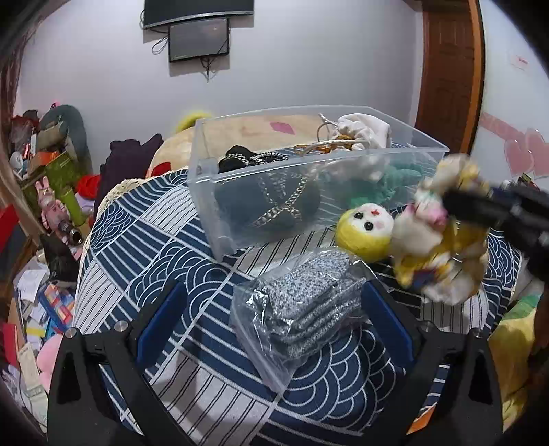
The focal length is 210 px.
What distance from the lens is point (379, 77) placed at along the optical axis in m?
1.392

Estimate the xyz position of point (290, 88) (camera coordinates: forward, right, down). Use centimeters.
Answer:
(132.7, 11.7, -97.9)

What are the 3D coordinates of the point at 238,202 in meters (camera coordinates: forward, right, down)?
(0.133, -0.023, -0.012)

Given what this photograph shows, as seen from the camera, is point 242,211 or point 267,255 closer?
point 242,211

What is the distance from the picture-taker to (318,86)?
136.2cm

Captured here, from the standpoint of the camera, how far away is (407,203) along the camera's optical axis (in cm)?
19.8

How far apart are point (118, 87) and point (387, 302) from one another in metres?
1.679

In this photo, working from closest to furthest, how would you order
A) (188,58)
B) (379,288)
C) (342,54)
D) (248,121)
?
(379,288) → (248,121) → (188,58) → (342,54)

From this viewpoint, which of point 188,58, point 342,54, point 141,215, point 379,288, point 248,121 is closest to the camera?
point 379,288

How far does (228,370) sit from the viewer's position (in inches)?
4.00

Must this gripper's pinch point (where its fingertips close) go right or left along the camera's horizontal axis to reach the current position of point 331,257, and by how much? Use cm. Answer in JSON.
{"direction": "right", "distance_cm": 3.4}

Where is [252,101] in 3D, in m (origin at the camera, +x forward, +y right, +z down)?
(1.322, -0.160, -0.854)

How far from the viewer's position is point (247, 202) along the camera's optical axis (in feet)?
0.445

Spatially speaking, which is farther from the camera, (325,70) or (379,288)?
(325,70)

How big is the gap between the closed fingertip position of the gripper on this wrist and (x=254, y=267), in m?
0.032

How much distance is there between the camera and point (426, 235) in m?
0.097

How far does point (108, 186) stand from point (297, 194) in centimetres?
64.0

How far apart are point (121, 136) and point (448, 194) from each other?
1.700 meters

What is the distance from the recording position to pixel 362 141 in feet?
0.543

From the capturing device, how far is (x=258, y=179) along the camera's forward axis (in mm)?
125

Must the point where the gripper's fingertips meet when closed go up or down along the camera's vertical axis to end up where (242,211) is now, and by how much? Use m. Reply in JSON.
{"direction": "up", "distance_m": 0.042}

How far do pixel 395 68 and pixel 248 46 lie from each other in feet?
4.523

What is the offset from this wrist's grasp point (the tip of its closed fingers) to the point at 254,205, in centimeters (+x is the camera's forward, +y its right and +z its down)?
(0.8, -1.3, -4.6)

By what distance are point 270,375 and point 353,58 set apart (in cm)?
193.5

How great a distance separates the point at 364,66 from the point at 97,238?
6.562ft

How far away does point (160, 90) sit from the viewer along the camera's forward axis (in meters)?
1.056

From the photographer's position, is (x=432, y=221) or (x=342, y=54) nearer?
(x=432, y=221)
